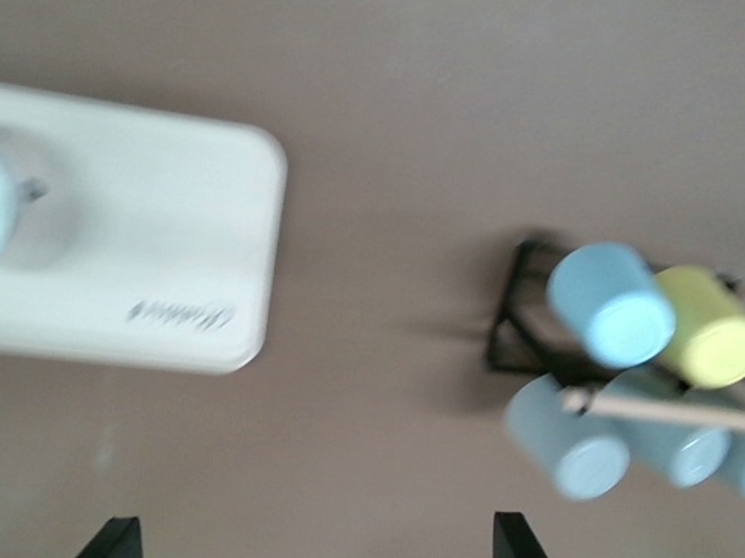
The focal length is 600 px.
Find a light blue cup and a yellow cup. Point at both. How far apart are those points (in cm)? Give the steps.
Light blue cup: at (604, 295), depth ~ 41.5 cm
Yellow cup: at (716, 347), depth ~ 42.1 cm
Gap in the image plane ~ 9.1 cm
Depth gap = 42.1 - 41.5 = 0.6 cm
Total distance = sqrt(gap in the image plane**2 + depth gap**2) = sqrt(9.1**2 + 0.6**2) = 9.1 cm
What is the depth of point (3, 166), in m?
0.424
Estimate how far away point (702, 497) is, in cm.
70.4
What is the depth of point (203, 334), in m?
0.543
